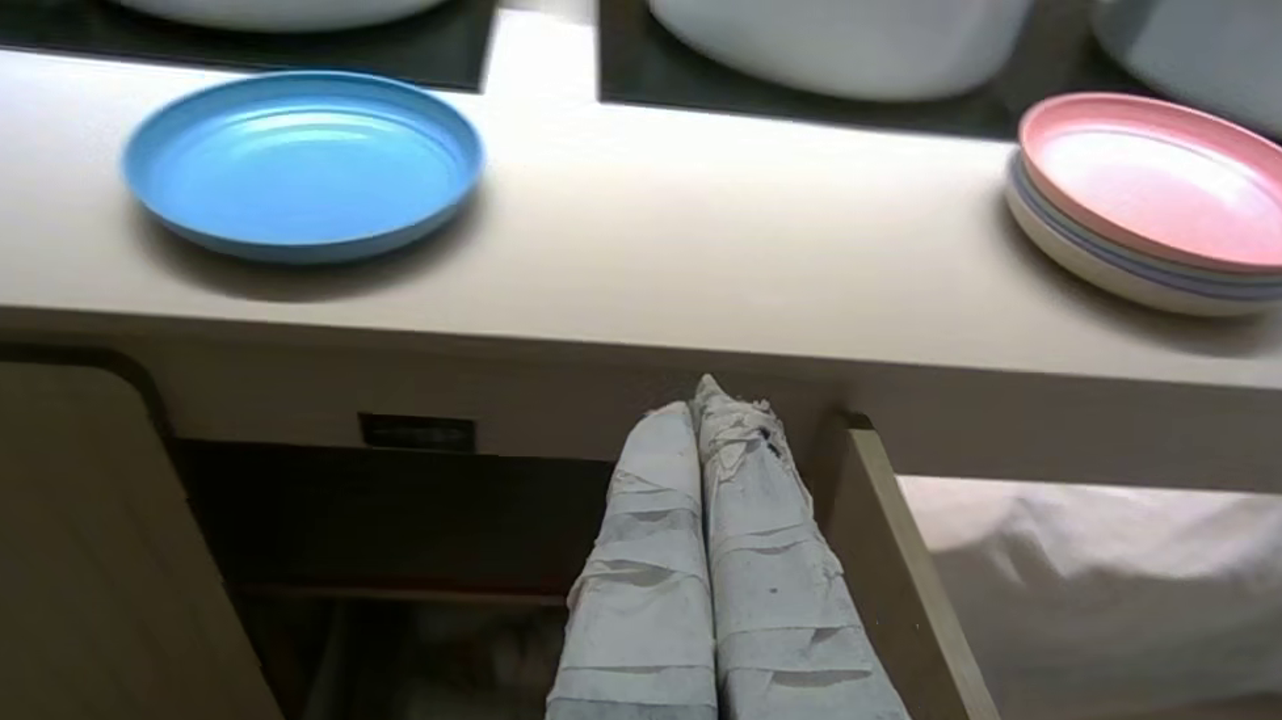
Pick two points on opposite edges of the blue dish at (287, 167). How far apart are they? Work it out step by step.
True span ≈ 19.6 cm
Edge pixels: (124, 167), (480, 167)
Span in the image = 480 - 124 = 356 px
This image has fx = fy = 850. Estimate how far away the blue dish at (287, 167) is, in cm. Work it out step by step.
Depth = focal length * true span / span in the image = 850 * 19.6 / 356 = 46.8 cm
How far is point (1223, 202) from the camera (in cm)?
57.7
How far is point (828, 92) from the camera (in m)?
0.660
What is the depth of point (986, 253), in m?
0.546
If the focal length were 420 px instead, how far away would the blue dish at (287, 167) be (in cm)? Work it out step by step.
Depth = focal length * true span / span in the image = 420 * 19.6 / 356 = 23.1 cm
